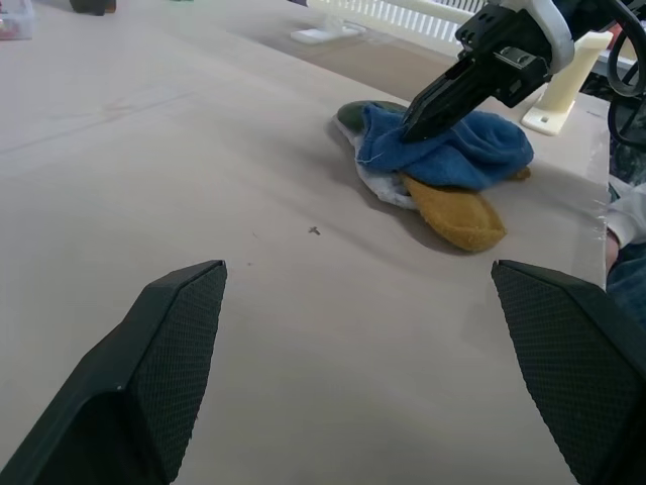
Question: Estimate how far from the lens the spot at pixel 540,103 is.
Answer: 52.2 cm

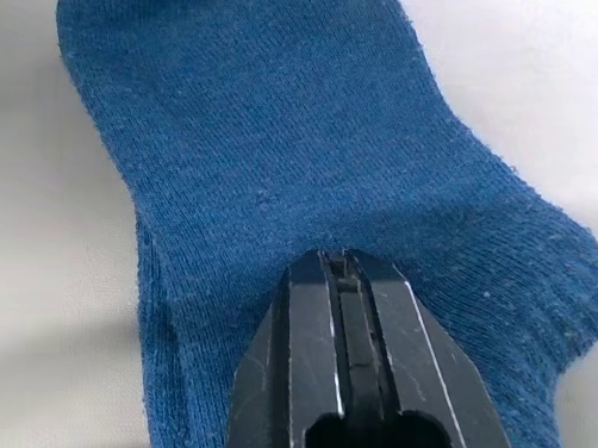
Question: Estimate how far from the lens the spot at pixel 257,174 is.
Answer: 10.1 cm

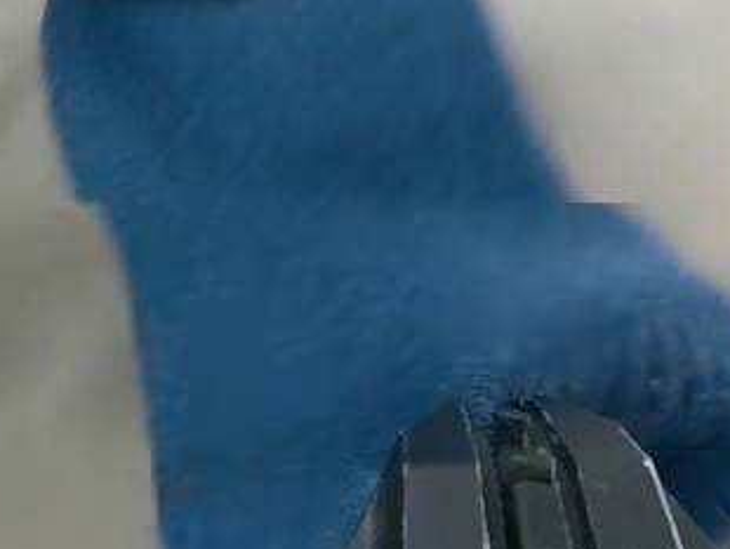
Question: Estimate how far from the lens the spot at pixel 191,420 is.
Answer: 12.4 cm

